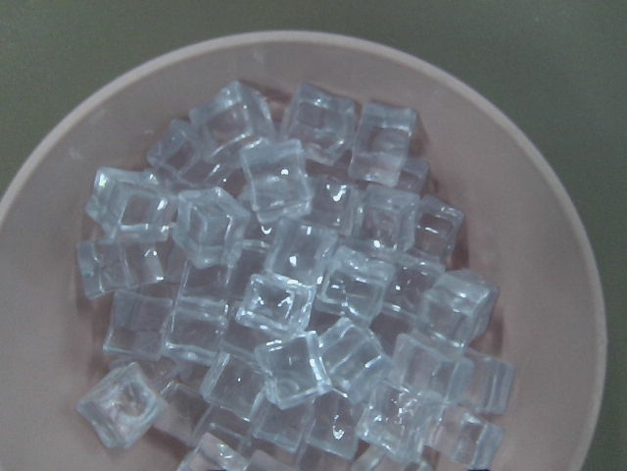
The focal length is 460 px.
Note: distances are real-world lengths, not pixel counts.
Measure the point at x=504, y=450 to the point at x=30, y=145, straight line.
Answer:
Roughly 259 mm.
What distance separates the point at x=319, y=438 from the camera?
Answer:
Roughly 186 mm.
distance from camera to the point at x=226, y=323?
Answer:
Roughly 180 mm.
